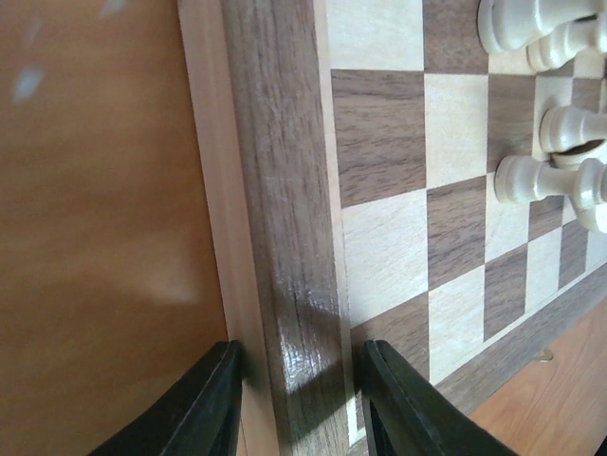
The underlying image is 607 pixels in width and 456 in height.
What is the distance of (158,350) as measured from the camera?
8.8 centimetres

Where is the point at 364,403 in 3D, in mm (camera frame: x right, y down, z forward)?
(16, 43, 91)

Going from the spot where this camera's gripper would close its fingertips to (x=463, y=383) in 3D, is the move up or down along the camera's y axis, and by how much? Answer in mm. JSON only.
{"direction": "down", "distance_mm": 22}

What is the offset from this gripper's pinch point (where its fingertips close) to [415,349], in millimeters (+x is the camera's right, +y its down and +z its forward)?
(36, 3, 22)

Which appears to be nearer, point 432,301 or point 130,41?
point 130,41

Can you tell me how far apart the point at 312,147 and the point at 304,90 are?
1.2cm

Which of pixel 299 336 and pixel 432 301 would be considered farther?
pixel 432 301

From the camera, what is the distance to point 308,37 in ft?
0.24

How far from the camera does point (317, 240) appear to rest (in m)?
0.08

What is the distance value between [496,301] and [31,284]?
5.89 inches

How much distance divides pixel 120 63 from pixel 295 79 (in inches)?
1.44

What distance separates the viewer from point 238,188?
0.07 m

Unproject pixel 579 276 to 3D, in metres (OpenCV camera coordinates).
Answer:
(0.143, 0.024, 0.187)

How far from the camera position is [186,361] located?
0.303 ft

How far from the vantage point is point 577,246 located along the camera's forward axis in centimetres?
18.2

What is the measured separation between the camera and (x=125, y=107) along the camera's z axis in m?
0.08

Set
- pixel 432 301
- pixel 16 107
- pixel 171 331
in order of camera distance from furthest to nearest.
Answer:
1. pixel 432 301
2. pixel 171 331
3. pixel 16 107

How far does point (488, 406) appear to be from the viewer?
19.3 cm

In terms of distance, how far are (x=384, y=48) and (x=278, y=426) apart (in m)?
0.09

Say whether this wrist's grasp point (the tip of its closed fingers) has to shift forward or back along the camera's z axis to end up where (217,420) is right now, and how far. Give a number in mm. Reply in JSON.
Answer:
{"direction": "back", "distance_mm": 24}

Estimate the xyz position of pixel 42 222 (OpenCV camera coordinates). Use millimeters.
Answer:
(-50, -1, 72)

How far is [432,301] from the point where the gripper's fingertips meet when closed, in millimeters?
51

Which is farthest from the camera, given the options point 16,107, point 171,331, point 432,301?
point 432,301

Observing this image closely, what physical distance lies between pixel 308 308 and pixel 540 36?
112mm

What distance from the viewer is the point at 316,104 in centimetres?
7.9

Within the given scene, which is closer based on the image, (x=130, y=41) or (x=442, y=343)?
(x=130, y=41)

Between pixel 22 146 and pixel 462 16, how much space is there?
120 mm
